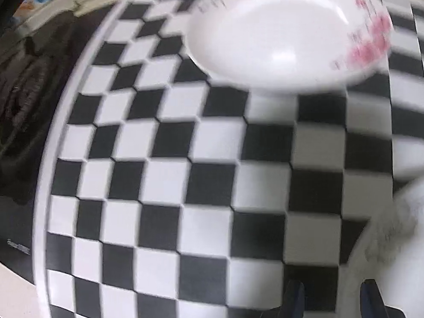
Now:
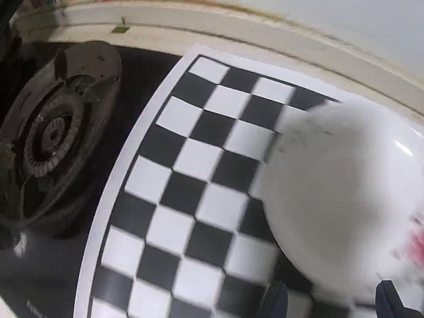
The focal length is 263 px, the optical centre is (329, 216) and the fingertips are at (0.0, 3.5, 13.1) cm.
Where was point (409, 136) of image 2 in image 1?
out of view
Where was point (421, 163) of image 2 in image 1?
out of view
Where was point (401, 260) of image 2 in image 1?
[343, 68]
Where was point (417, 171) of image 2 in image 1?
[348, 2]
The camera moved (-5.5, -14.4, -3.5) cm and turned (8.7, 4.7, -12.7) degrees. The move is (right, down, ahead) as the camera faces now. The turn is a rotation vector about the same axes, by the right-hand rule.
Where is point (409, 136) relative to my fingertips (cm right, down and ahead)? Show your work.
Match in image 1: out of view, so can't triangulate
Depth by eye ≈ 28.9 cm
Right of the camera ≈ 9.4 cm
Down from the camera ≈ -9.3 cm
From the fingertips = (right, down, depth) - fingertips = (9.4, -9.3, 28.9) - (0.0, 3.5, 13.1) = (9.4, -12.8, 15.8) cm
Would closing now pinch that exact spot? no
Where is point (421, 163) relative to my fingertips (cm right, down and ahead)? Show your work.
Match in image 1: out of view, so can't triangulate
Depth by eye ≈ 29.5 cm
Right of the camera ≈ 10.9 cm
Down from the camera ≈ -6.3 cm
From the fingertips = (right, down, depth) - fingertips = (10.9, -6.3, 29.5) - (0.0, 3.5, 13.1) = (10.9, -9.8, 16.4) cm
Would closing now pinch that exact spot? no
